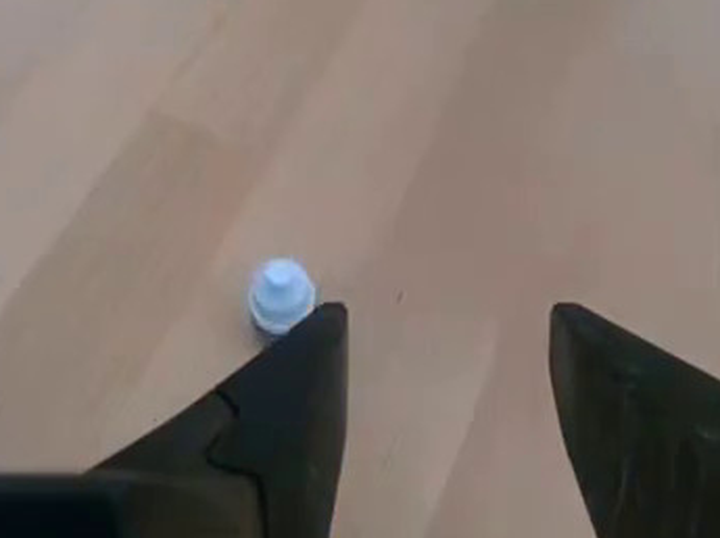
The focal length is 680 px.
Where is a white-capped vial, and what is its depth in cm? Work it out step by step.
Location: (280, 297)
Opposite edges: (250, 314), (308, 276)
Span in pixels = sqrt((308 - 250)**2 + (314 - 276)**2) = 69 px
Physical span ~ 1.9 cm
Distance = focal length * physical span / span in pixels = 680 * 1.9 / 69 = 18.7 cm
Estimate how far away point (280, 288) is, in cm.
18.2
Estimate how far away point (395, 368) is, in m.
0.208
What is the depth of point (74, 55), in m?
0.247
